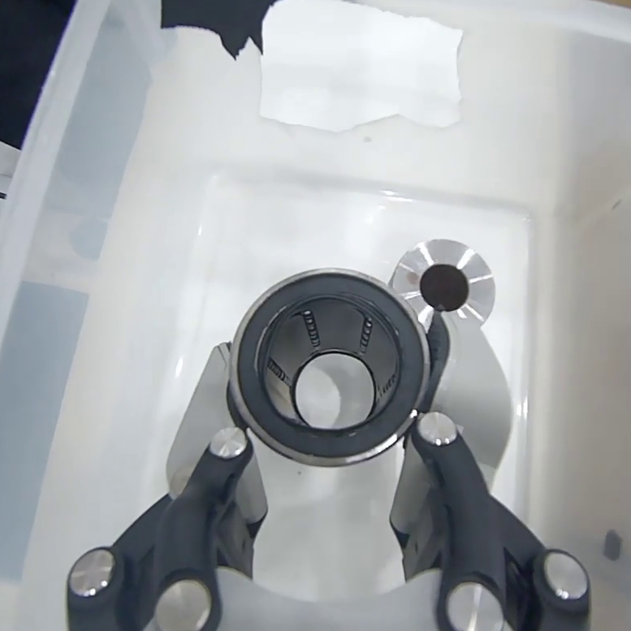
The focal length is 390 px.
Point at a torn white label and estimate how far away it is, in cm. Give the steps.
Pixel: (339, 66)
Endpoints: (261, 61), (456, 68)
Span in the image = √((456 - 261)² + (68 - 61)²) = 195 px
Real span ≈ 6.9 cm
Distance from the camera = focal length × real span / span in the image = 390 × 6.9 / 195 = 13.8 cm
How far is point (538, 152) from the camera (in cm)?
16.3
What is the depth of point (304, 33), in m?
0.125
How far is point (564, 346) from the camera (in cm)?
16.9
